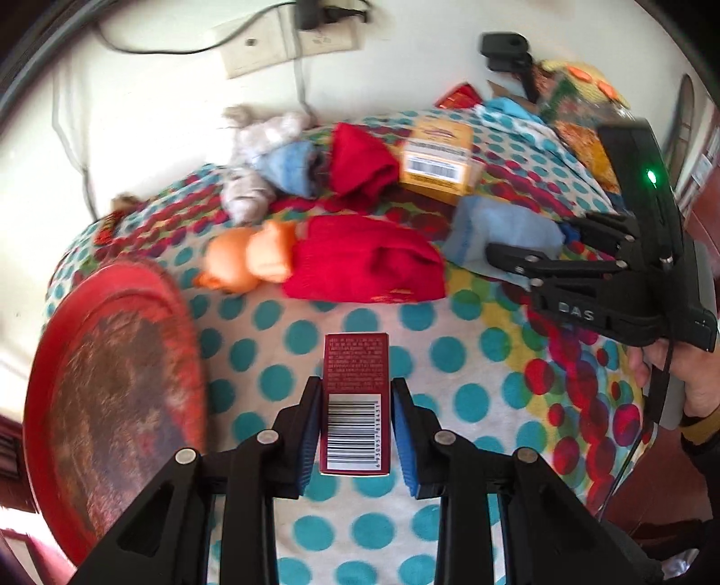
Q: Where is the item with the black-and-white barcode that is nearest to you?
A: It is between the two black jaws of your gripper.
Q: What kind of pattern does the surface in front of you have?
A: Colourful dots on a pale cloth
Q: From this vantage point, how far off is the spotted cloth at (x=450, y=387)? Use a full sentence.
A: The z-distance from the camera to the spotted cloth at (x=450, y=387) is 0.156 metres.
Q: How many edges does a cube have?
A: Twelve edges
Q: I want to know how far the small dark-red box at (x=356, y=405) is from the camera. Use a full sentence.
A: Judging by eye, the small dark-red box at (x=356, y=405) is 0.105 metres from the camera.
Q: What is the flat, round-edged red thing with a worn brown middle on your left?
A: It looks like a worn red tray.
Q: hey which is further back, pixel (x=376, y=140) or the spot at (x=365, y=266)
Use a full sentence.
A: Between pixel (x=376, y=140) and the spot at (x=365, y=266), the greater distance from the camera belongs to pixel (x=376, y=140).
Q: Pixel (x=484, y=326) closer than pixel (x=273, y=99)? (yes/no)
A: yes
